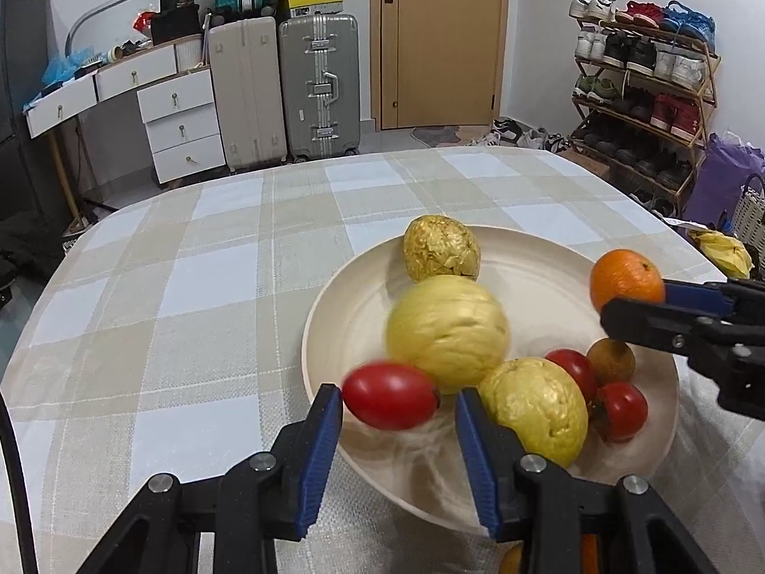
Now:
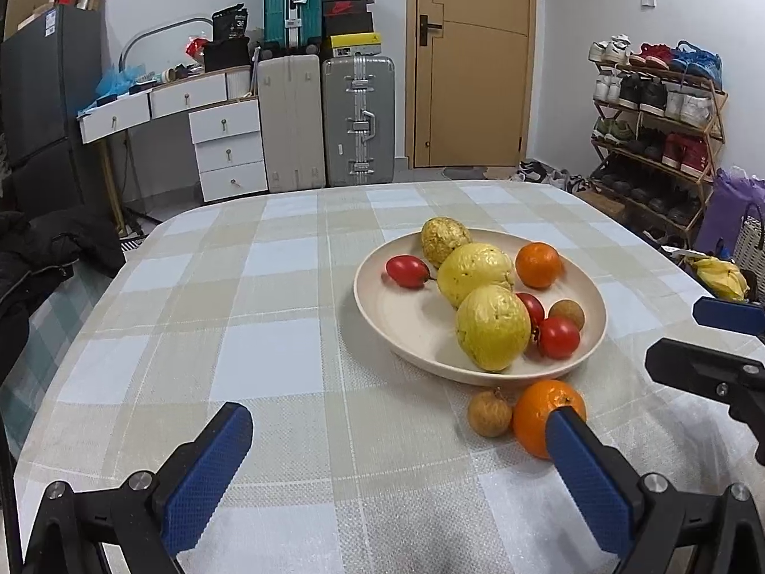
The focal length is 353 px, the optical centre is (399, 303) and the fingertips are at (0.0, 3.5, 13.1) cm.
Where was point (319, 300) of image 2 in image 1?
[258, 363]
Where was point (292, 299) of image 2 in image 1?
[224, 362]
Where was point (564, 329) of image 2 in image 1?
[628, 398]
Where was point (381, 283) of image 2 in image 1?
[345, 326]
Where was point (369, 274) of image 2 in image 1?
[330, 310]
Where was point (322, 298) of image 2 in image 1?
[263, 359]
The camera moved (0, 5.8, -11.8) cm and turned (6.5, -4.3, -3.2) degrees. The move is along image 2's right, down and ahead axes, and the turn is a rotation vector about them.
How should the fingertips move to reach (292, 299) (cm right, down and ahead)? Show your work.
In image 1: (224, 362)
Lens distortion: significant, but it mostly cancels in the depth
With the camera's turn undone = (224, 362) rotated by (-6.5, 4.3, 3.2) degrees = (248, 392)
Parallax in y = 392 - 299 = 93 px
Pixels from centre = 392 - 303 = 89 px
Depth = (focal length * move down - pixels from centre * move ahead) / parallax = (353 * 5.8 - 89 * (-11.8)) / 93 = (2047.4 - (-1050.2)) / 93 = 3097.6 / 93 = 33.3 cm
Right of the camera ≈ -10.4 cm
Down from the camera ≈ -0.4 cm
Offset = (right, down, depth) - fingertips = (-10.4, -0.4, 33.3) - (0.0, 3.5, 13.1) = (-10.4, -3.9, 20.2) cm
Between the fingers? no
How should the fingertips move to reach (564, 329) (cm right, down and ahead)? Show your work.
In image 1: (628, 398)
Lens distortion: too large to triangulate
Estimated depth ≈ 26.1 cm
Right of the camera ≈ 13.3 cm
Down from the camera ≈ 2.1 cm
Offset = (right, down, depth) - fingertips = (13.3, 2.1, 26.1) - (0.0, 3.5, 13.1) = (13.3, -1.4, 13.0) cm
Between the fingers? no
